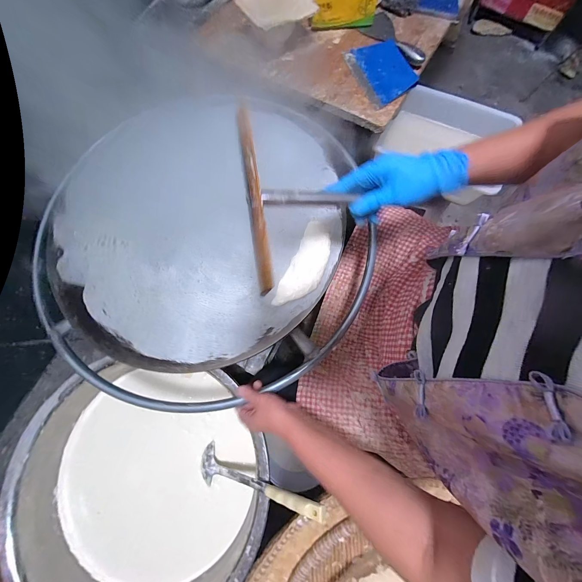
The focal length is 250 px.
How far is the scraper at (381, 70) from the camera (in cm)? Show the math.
Opposite edges: (355, 48), (390, 103)
Physical span ≈ 15.7 cm
Apparent span = √((390 - 355)² + (103 - 48)²) = 65 px
Distance = focal length · physical span / apparent span = 250 · 15.7 / 65 = 60.4 cm
